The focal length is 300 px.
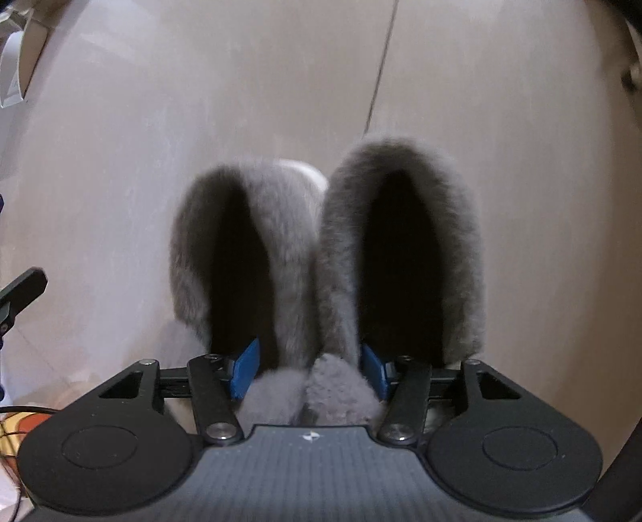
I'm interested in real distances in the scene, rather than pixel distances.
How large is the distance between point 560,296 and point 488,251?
70mm

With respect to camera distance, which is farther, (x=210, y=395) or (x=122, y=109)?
(x=122, y=109)

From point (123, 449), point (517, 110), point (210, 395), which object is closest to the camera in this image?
point (123, 449)

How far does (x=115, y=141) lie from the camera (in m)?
0.280

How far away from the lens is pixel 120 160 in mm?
284

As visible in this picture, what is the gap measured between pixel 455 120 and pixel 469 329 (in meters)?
0.166

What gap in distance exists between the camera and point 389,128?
7.96 inches

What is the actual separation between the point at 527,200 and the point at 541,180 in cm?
2.1

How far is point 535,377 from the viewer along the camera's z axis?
0.165 meters

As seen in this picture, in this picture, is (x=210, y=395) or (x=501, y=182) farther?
(x=501, y=182)

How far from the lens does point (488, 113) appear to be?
0.166 meters

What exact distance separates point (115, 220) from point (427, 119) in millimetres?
353

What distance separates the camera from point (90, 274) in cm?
29.7

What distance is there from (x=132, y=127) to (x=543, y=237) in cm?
43.9

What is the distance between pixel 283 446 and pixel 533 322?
204mm

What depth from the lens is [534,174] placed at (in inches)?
6.16

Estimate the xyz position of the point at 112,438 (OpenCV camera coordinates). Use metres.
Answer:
(-0.044, 0.037, 0.042)

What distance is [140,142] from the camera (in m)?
0.281

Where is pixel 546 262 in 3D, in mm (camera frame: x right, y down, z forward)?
(166, -3, 159)

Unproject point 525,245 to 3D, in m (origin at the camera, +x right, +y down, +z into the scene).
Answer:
(0.149, -0.014, 0.166)

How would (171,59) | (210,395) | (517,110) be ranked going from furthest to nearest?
(171,59), (517,110), (210,395)

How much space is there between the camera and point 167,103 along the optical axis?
0.273 m
